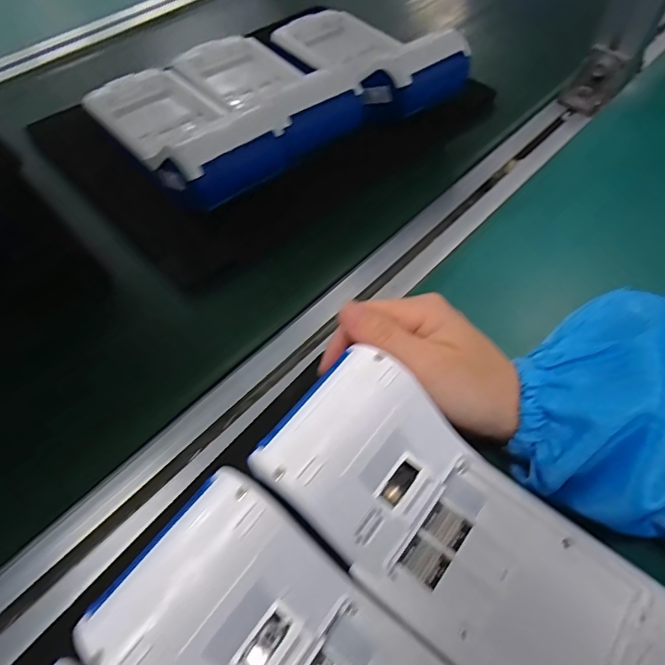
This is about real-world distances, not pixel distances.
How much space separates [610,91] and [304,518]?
477mm

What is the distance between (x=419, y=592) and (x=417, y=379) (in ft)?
0.302

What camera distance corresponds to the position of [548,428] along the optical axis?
0.730ft

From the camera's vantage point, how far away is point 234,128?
327mm

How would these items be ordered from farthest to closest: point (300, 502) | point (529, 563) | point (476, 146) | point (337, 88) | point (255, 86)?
point (476, 146) > point (255, 86) > point (337, 88) > point (529, 563) > point (300, 502)

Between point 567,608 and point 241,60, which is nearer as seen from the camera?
point 567,608

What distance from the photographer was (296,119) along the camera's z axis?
0.349 m

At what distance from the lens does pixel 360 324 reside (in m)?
0.235

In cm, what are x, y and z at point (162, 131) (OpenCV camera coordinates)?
(-13.9, -16.4, 39.6)

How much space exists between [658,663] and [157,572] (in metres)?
0.196

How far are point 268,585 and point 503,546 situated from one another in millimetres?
110

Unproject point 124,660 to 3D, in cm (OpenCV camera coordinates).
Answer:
(-6.7, 10.7, 15.4)

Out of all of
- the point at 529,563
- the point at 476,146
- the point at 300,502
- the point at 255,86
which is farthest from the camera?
the point at 476,146

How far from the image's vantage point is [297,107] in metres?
0.346

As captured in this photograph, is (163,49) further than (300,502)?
Yes

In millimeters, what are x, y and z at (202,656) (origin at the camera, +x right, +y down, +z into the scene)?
(-45, 113, 165)

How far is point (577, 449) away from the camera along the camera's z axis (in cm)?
20.9

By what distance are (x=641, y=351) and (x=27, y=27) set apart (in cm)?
235.5

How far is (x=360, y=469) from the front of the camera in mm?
200

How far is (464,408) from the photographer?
0.744 ft

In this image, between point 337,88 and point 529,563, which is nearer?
point 529,563

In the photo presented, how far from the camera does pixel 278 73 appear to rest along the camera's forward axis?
44.3 centimetres

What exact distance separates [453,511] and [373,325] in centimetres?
9.7
